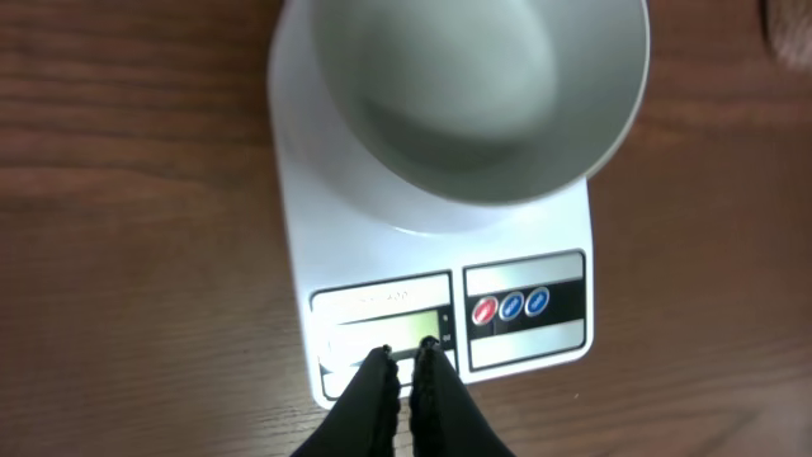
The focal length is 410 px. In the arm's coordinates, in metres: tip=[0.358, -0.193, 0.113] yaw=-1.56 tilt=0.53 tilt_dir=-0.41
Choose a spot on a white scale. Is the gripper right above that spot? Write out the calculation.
White scale: at (419, 265)
Going straight down, the gripper lands at: (357, 305)
Error right in the image ≈ 0.029 m
Error up in the image ≈ 0.019 m
Image right, in the arm's axes = (cos(yaw), sin(yaw)) = (cos(-1.56), sin(-1.56)) = (0.011, -1.000)
Image up, in the arm's axes = (-sin(yaw), cos(yaw)) = (1.000, 0.011)
Move = error right × image right + error up × image up = 0.029 × (0.011, -1.000) + 0.019 × (1.000, 0.011) = (0.019, -0.029) m
Target = tip + move = (0.358, -0.193) + (0.019, -0.029) = (0.377, -0.222) m
Length of the move = √(0.019² + (-0.029)²) = 0.035 m
Lined up (within 0.02 m)? 0.035 ≥ 0.02, so no
